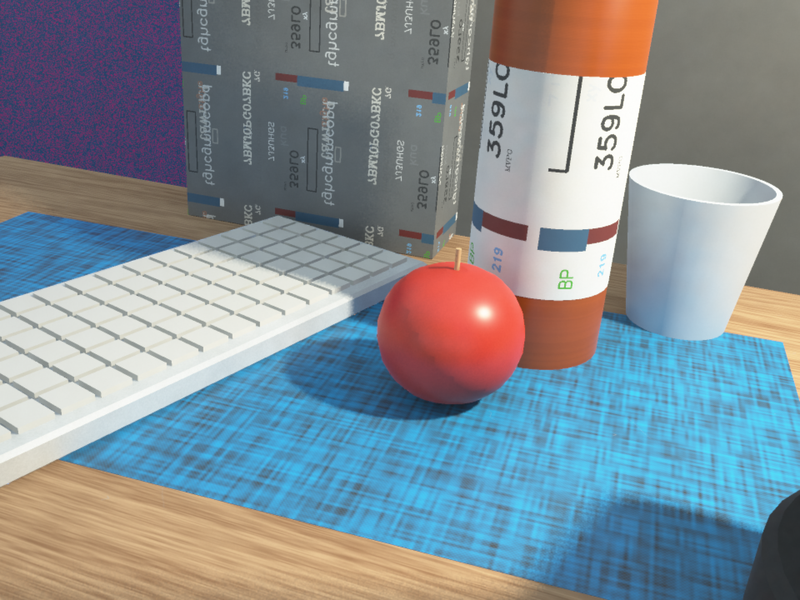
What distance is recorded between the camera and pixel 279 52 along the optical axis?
1.809 feet

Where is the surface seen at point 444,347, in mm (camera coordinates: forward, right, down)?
(360, 19, 20)

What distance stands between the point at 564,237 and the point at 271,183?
258 millimetres

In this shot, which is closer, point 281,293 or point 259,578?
point 259,578

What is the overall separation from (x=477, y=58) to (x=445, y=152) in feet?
1.268

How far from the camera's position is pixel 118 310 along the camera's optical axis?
431 millimetres

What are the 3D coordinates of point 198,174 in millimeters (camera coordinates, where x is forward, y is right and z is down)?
(607, -147, -92)

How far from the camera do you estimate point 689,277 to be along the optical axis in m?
0.458

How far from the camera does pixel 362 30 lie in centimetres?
52.7

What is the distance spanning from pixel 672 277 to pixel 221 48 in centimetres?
33.2

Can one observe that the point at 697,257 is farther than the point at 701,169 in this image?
No

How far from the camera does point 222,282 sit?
470mm

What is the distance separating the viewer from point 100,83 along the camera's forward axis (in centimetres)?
261.3

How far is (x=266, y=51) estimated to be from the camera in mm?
554

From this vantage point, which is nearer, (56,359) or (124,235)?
(56,359)

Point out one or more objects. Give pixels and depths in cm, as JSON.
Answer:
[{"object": "keyboard", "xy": [170, 329], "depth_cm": 41.2}]

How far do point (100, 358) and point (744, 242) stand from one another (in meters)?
0.335

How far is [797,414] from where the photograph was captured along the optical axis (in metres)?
0.408
